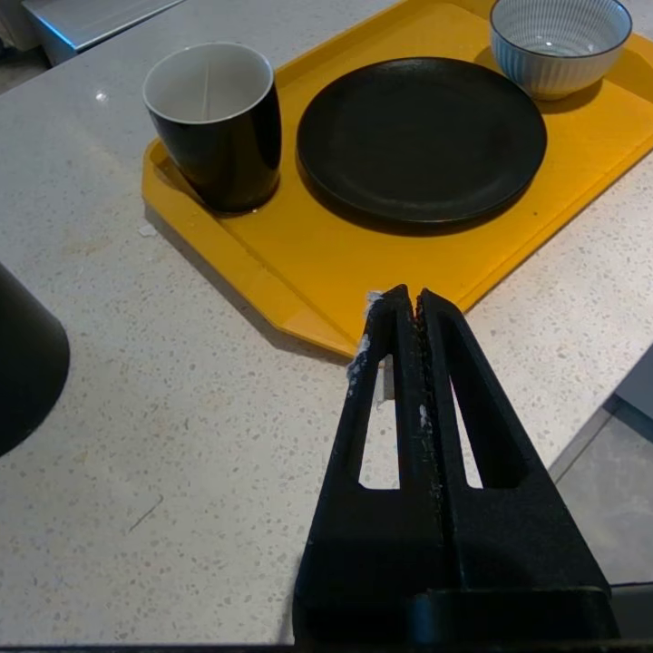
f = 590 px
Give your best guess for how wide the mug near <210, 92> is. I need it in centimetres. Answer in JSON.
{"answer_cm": 8.1}
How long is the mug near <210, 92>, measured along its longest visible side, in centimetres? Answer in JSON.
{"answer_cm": 11.9}
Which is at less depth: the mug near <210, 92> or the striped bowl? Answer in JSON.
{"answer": "mug"}
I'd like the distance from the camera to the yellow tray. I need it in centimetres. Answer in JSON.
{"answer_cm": 44.0}
